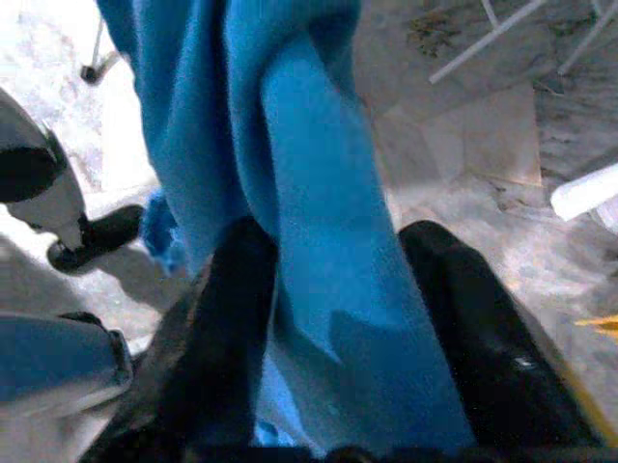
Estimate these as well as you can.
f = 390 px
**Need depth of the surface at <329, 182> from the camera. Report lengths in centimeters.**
Somewhere near 6.8 centimeters.

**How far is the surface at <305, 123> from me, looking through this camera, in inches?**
About 2.7 inches from the camera.

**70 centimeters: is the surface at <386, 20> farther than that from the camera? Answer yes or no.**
Yes.

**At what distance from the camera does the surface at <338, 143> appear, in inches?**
Maybe 2.7 inches.

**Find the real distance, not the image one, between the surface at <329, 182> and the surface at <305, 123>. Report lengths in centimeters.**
Estimated: 1.1 centimeters.

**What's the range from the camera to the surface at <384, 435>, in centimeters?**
I'd estimate 6.4 centimeters.

